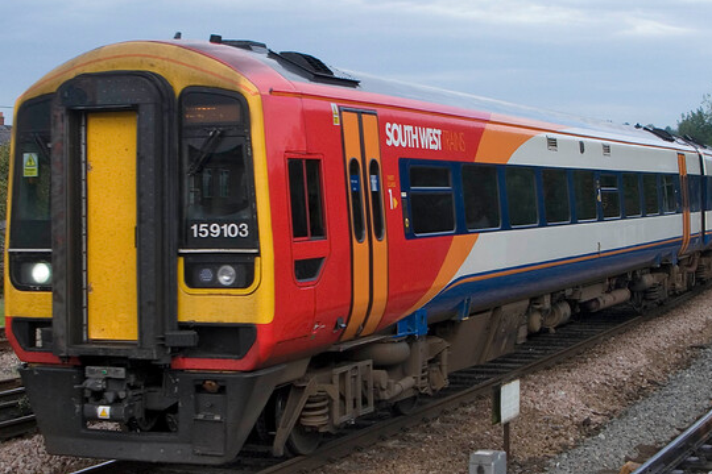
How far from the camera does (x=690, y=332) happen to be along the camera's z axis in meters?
17.0

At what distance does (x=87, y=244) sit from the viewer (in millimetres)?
7719

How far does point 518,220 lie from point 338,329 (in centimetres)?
425

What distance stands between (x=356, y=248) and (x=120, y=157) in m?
1.93

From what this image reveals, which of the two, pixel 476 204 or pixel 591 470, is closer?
pixel 591 470

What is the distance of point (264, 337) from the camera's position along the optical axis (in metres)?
7.31

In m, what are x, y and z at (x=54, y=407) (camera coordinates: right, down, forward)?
(-2.17, 1.23, 7.88)

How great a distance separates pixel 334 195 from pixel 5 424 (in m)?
3.99

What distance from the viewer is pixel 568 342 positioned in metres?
15.7

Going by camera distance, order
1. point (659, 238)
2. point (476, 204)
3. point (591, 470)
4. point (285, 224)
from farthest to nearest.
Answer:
point (659, 238) → point (476, 204) → point (591, 470) → point (285, 224)

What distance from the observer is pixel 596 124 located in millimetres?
16774

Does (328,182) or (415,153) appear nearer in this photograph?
(328,182)

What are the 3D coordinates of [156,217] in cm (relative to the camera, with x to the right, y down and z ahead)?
(-136, -13, 744)

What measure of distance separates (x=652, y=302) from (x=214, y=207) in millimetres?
14112

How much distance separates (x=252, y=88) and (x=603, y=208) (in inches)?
340

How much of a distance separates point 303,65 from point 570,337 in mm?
8700

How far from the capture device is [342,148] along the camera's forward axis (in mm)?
8385

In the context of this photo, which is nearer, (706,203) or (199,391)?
(199,391)

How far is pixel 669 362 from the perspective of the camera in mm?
14480

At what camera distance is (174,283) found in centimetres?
751

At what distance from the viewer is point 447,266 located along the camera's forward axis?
10.1 meters

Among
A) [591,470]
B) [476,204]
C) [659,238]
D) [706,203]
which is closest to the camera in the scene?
[591,470]

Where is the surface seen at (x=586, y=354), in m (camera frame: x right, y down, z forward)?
(3.12, 1.60, 14.61)
